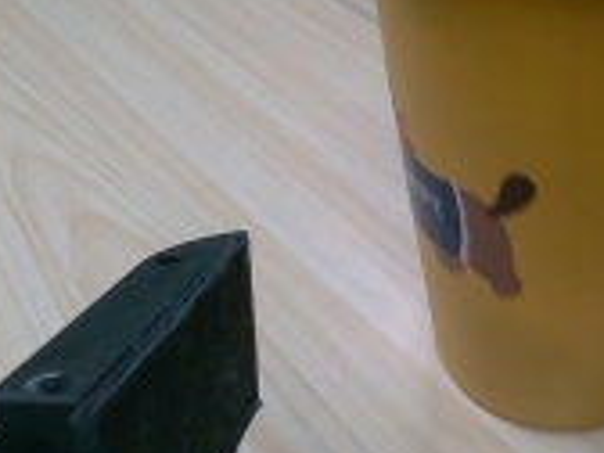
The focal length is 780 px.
[request] In terms of depth, which comes first from the camera: the cup located at (x=602, y=145) or point (x=77, y=415)? Reply in plain English.
[reply] Pretty sure it's point (x=77, y=415).
[request] The cup located at (x=602, y=145) and point (x=415, y=109): distance? Reply in plain English.
[reply] Roughly 0.033 m in a straight line.
[request] Estimate how far from the lens point (x=271, y=239) is. Reply in plain English.
[reply] Approximately 0.227 m.
[request] Give the depth of point (x=318, y=52) relative to the camera. Reply in plain English.
[reply] 0.302 m, roughly.
[request] If I'm looking through this camera, how far away is point (x=167, y=55)? Reply in plain English.
[reply] Somewhere near 0.310 m.
[request] Work out which of point (x=293, y=145) and point (x=415, y=109) is closer to the camera. Reply in plain English.
[reply] The closer one is point (x=415, y=109).
[request] Report the depth value at point (x=364, y=66). Reply in plain English.
[reply] 0.291 m, roughly.
[request] How far is point (x=293, y=145) located from point (x=271, y=239)? Reply in plain English.
[reply] About 0.044 m, straight-line.
